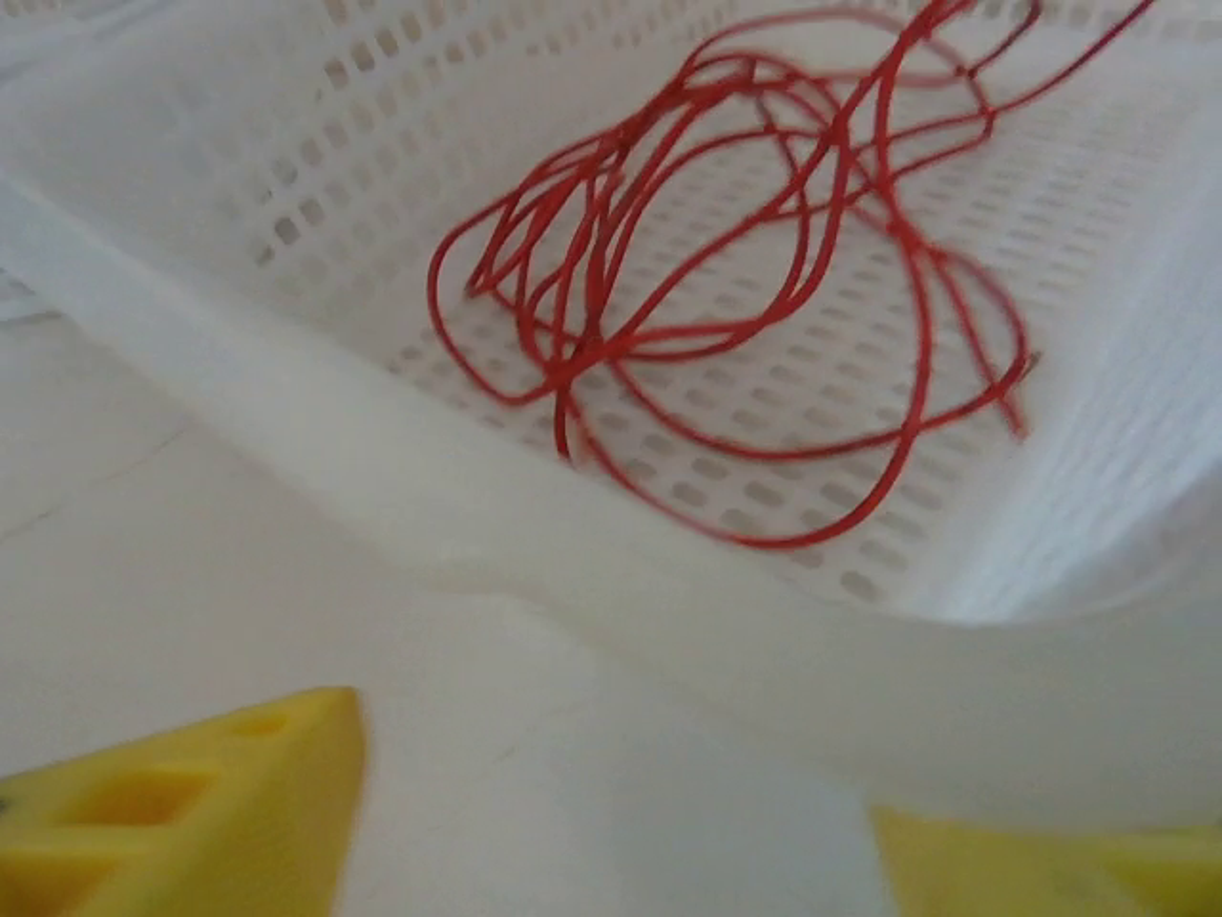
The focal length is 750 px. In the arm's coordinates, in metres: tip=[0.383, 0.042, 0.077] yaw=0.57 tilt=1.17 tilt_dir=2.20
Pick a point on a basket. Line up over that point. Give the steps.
Basket: pixel (235, 186)
Going straight down, the gripper lands at: (667, 851)
Gap right in the picture: about -0.108 m
Gap up in the picture: about 0.158 m
Picture right, in the arm's axes = (cos(yaw), sin(yaw)) = (cos(0.57), sin(0.57)) = (0.842, 0.540)
Picture up, in the arm's axes = (-sin(yaw), cos(yaw)) = (-0.540, 0.842)
Move = gap right * picture right + gap up * picture up = -0.108 * (0.842, 0.540) + 0.158 * (-0.540, 0.842) = (-0.176, 0.075) m
Target = tip + move = (0.383, 0.042) + (-0.176, 0.075) = (0.207, 0.117) m
Length of the move = sqrt((-0.176)^2 + 0.075^2) = 0.191 m
Lined up already (within 0.02 m)? 0.191 >= 0.02, so no
